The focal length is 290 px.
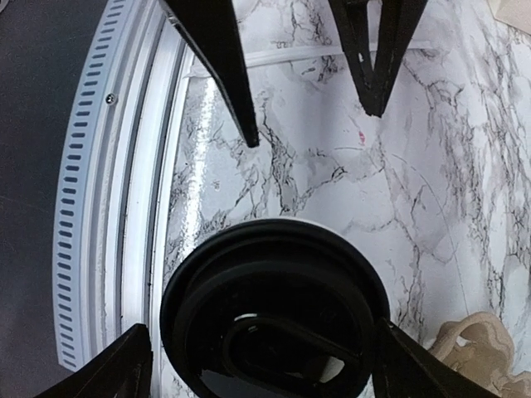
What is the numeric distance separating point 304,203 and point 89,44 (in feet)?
0.903

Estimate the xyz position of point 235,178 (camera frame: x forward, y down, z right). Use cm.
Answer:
(21.8, -1.4, -1.8)

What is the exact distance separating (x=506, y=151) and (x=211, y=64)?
0.283m

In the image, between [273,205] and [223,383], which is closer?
[223,383]

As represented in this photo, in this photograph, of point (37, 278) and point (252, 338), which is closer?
point (252, 338)

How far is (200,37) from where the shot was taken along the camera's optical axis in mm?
77

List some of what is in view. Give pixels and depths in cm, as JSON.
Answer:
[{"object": "lid", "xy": [274, 315], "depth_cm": 8.7}]

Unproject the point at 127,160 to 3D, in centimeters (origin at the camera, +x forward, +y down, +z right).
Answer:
(22.7, -3.2, -11.2)

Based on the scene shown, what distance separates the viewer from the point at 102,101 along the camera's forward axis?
0.233m

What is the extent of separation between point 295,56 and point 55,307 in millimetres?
330

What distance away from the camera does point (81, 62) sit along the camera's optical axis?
0.239 metres

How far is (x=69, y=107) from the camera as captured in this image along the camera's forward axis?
0.236 meters

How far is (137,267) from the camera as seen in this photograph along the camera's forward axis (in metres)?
0.221

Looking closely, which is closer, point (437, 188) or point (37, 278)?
point (437, 188)

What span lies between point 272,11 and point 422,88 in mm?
153

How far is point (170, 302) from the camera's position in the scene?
0.097 m

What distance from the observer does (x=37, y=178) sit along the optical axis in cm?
23.4

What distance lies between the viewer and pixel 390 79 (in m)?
0.111
